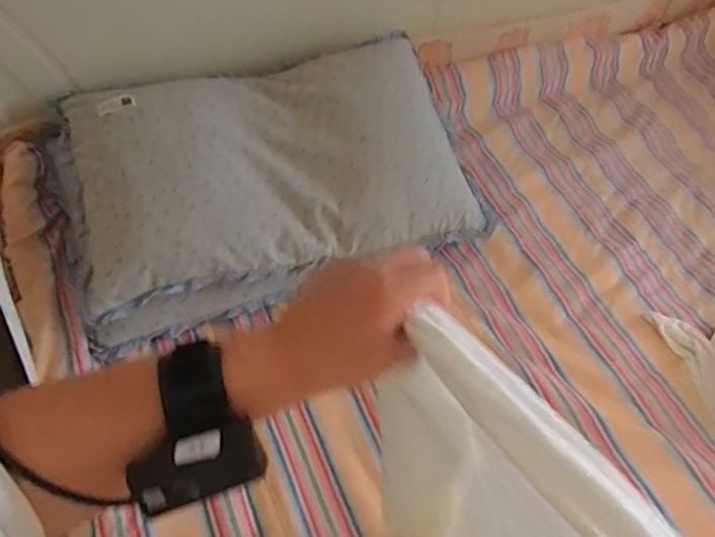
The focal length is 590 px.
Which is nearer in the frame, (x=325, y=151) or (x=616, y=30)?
(x=325, y=151)

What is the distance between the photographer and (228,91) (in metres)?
1.033

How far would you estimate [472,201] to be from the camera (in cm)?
102.5

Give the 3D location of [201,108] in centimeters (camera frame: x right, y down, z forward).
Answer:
(-26.3, -26.8, 99.0)

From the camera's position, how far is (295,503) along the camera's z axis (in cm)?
86.6

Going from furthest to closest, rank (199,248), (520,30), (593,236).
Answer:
(520,30) > (593,236) > (199,248)

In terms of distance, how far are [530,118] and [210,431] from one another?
1243 mm

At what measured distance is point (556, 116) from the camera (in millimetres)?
1390

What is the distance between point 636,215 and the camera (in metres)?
1.232

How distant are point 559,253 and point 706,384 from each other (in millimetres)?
332

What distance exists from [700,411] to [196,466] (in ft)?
3.049

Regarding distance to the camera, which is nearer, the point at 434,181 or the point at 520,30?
the point at 434,181

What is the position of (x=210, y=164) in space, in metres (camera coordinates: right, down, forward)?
(-0.240, -0.169, 0.959)

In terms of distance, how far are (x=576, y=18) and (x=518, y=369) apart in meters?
0.933

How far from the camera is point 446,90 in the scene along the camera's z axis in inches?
52.76

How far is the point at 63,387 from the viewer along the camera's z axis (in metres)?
0.339

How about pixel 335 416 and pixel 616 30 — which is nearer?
pixel 335 416

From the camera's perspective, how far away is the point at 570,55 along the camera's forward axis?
1455mm

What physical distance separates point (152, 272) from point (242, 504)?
0.354m

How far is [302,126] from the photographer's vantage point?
1034 mm

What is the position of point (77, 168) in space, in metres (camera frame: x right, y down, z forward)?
(-0.459, -0.164, 0.967)

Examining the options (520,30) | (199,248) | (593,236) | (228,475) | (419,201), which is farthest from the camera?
(520,30)

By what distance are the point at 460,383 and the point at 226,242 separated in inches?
25.93
